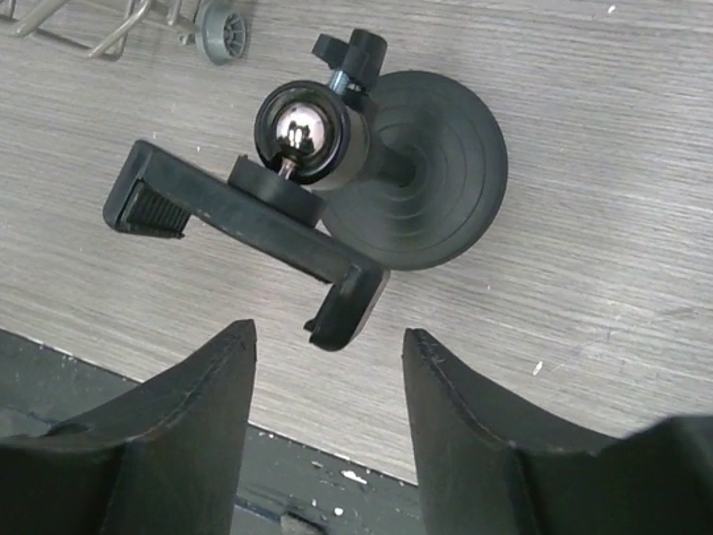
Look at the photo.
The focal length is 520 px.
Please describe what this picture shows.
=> A black phone holder with a shiny ball joint and a round base rests on a grey, wood-grained surface, with part of a wire rack at the upper left and two dark gripper fingers at the bottom.
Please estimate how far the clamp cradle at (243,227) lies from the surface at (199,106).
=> 24.1 centimeters
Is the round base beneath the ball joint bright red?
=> No, the round base is black.
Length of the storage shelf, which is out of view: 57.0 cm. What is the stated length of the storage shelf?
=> The stated length of the storage shelf is 57.0 cm.
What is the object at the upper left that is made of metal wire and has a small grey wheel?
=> Part of a wire rack
